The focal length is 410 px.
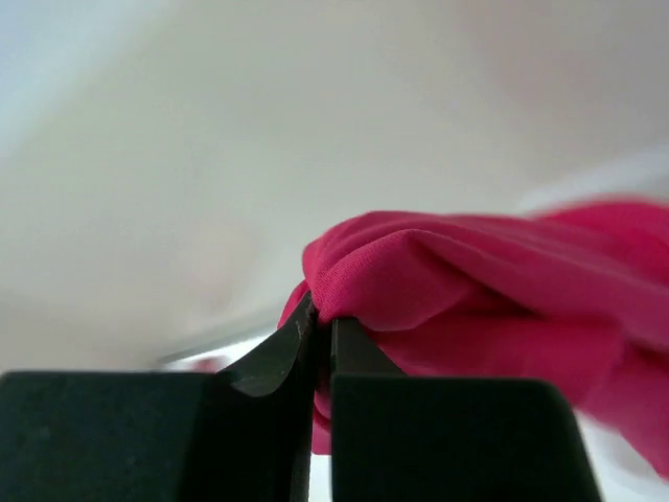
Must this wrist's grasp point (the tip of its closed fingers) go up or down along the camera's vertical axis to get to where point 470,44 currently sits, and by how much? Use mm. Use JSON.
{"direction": "up", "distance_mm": 201}

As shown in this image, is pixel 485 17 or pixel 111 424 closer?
pixel 111 424

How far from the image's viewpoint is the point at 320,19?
34.8 cm

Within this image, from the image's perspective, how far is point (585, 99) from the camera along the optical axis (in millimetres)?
413

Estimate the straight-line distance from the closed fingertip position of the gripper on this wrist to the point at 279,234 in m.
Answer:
0.466

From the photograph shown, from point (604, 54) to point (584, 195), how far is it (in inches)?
7.79

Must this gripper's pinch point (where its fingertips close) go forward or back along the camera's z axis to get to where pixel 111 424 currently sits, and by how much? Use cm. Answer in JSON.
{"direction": "back", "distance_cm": 11.8}

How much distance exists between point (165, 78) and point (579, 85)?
1.328 ft

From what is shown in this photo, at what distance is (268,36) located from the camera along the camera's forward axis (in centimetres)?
36.0

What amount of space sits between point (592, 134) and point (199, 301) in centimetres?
68.8

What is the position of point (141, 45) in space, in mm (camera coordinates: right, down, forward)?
(-184, -184, 369)

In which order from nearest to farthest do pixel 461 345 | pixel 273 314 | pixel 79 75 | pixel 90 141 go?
pixel 461 345, pixel 79 75, pixel 90 141, pixel 273 314

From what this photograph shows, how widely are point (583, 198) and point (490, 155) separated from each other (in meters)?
0.150

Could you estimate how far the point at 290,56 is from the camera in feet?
1.233

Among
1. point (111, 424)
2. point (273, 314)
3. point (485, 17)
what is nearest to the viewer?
point (111, 424)

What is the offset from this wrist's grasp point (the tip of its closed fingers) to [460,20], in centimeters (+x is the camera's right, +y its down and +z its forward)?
(10.5, -21.3, 19.8)

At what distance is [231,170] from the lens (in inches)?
19.47

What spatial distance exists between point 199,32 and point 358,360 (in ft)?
1.219

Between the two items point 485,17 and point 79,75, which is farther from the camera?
point 79,75

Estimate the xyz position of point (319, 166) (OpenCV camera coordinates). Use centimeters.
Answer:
(-2.9, -9.7, 49.0)

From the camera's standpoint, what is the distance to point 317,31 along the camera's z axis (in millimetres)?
356

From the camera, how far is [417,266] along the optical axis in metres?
0.135

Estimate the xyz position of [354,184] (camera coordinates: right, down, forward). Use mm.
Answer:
(14, -80, 517)

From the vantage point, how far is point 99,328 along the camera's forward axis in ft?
2.941

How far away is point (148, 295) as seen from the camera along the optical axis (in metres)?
0.767

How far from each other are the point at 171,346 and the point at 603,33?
0.989 meters
